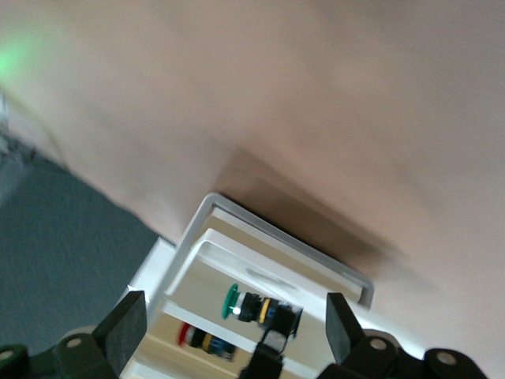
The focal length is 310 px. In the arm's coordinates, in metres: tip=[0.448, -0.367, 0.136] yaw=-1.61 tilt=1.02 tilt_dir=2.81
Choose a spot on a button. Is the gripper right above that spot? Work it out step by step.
Button: at (260, 306)
Where the gripper would land: (321, 122)
Error right in the picture ≈ 0.003 m
Error up in the picture ≈ -0.126 m
Picture right, in the arm's axes = (cos(yaw), sin(yaw)) = (cos(-1.61), sin(-1.61)) = (-0.039, -0.999)
Picture up, in the arm's axes = (-sin(yaw), cos(yaw)) = (0.999, -0.039)
Move = error right · picture right + error up · picture up = 0.003 · (-0.039, -0.999) + (-0.126) · (0.999, -0.039) = (-0.126, 0.002) m
Goal = tip + move = (0.448, -0.367) + (-0.126, 0.002) = (0.322, -0.365) m
Distance to move = √((-0.126)² + 0.002²) = 0.126 m
Lined up (within 0.02 m)? 0.126 ≥ 0.02, so no
